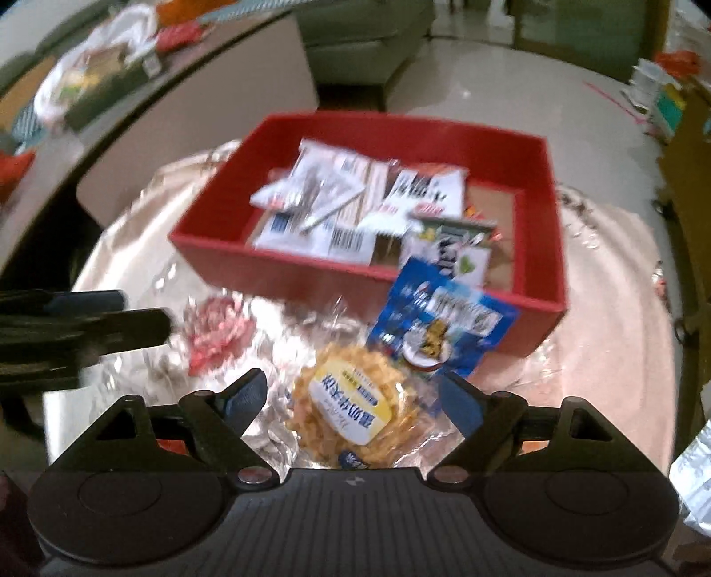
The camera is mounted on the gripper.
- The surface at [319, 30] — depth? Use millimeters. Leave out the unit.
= 588
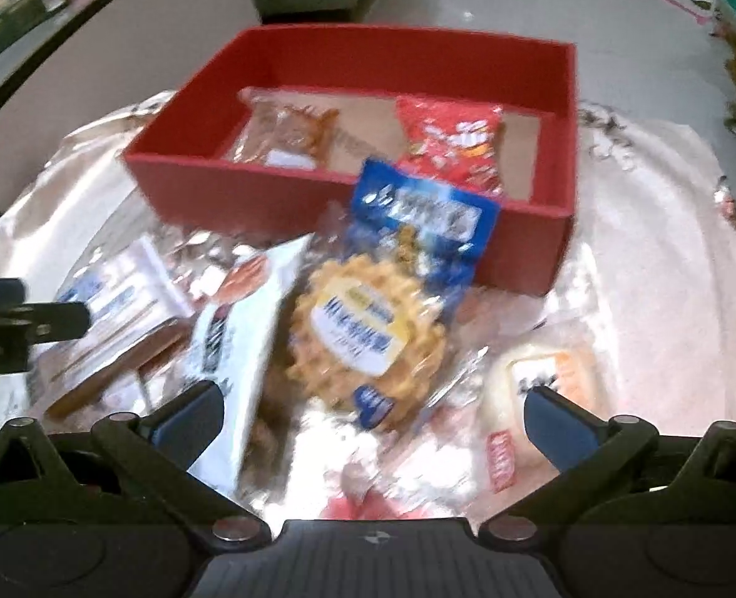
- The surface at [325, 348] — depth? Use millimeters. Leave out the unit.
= 214
